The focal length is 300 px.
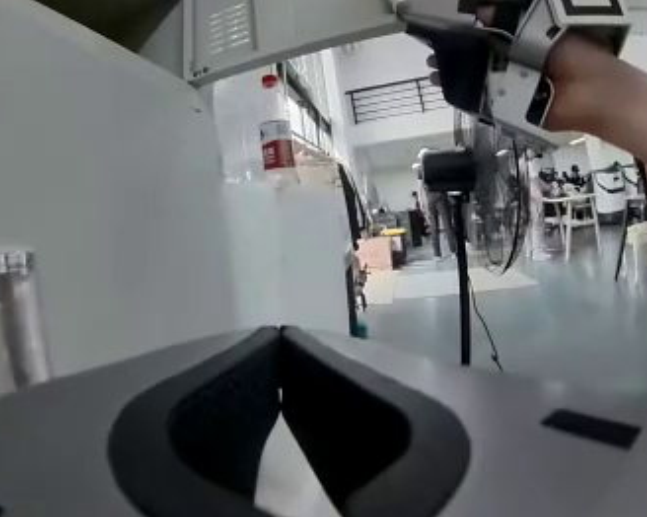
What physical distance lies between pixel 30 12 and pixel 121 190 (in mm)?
136

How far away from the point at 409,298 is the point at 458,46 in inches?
111.55

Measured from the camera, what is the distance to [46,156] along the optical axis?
0.12 meters

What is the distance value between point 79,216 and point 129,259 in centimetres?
5.2

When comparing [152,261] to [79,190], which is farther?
[152,261]

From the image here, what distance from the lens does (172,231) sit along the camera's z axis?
9.45 inches

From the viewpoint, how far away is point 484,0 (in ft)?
0.55

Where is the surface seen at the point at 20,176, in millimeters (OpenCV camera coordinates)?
(-161, -35, 107)

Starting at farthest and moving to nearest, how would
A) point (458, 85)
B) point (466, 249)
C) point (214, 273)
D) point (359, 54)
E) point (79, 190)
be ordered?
1. point (359, 54)
2. point (466, 249)
3. point (214, 273)
4. point (458, 85)
5. point (79, 190)

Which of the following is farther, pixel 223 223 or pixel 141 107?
pixel 223 223

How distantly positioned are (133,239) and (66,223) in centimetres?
5.8

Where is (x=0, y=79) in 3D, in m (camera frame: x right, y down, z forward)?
(-0.168, -0.085, 0.082)

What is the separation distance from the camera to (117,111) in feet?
0.55

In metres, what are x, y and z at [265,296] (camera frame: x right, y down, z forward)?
(-0.081, 0.056, 0.426)

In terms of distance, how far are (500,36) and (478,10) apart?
0.086 ft

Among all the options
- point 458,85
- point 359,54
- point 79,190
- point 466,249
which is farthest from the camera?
point 359,54

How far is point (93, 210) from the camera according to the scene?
15.9 centimetres

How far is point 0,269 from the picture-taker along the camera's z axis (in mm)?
101

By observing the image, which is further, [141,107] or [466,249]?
[466,249]

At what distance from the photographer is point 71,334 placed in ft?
0.48

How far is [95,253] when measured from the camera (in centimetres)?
16.3

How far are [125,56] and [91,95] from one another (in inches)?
2.06

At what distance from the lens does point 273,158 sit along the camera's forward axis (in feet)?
1.61
